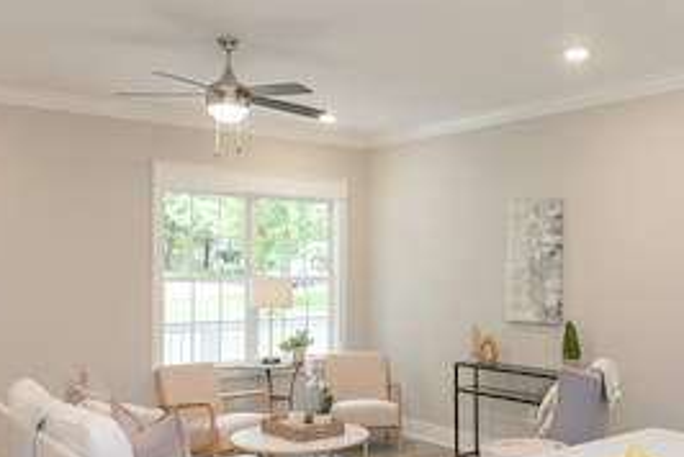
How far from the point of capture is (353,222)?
769 cm

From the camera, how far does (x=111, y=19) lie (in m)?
4.47

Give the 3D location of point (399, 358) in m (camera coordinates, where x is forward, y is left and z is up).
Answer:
(7.30, -0.57, -1.21)

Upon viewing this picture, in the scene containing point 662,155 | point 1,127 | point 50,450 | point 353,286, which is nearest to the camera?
point 50,450

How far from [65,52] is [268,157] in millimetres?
2312

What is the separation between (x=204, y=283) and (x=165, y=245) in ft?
1.52

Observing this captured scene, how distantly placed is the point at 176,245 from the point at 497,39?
3.56 m

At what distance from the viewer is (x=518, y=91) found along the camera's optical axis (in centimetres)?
558

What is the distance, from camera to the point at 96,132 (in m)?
6.54

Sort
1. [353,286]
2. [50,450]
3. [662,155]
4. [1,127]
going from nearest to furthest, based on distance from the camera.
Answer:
[50,450]
[662,155]
[1,127]
[353,286]

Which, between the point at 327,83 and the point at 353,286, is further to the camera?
the point at 353,286

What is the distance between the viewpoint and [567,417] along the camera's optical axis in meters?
4.39

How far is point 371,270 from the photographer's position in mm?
7728

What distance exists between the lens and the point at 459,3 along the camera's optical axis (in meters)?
3.85

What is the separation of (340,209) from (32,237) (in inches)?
102

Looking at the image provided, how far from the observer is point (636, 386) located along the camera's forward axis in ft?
16.4

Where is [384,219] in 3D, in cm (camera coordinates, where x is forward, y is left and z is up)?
(758, -44, 8)

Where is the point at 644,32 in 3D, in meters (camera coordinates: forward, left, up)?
(4.06, -1.64, 1.07)

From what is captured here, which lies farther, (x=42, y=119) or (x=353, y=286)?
(x=353, y=286)

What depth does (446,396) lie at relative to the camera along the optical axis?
6.75 meters

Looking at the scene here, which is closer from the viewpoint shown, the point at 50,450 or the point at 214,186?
the point at 50,450

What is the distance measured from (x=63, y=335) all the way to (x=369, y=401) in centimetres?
231

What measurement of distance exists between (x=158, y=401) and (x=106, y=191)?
1671 mm
